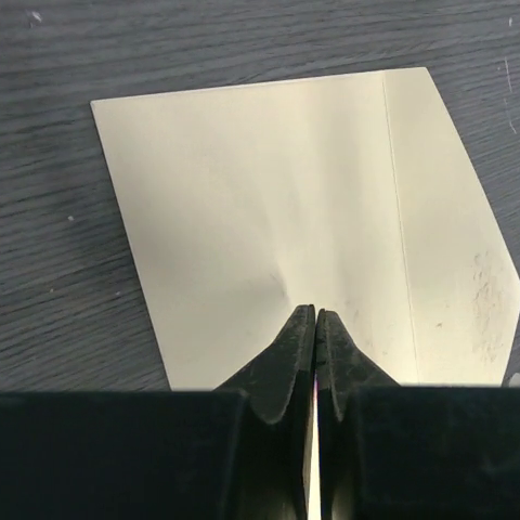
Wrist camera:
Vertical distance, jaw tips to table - 2.9 centimetres
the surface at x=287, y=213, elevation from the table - 0.0 centimetres
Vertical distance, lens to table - 14.9 centimetres
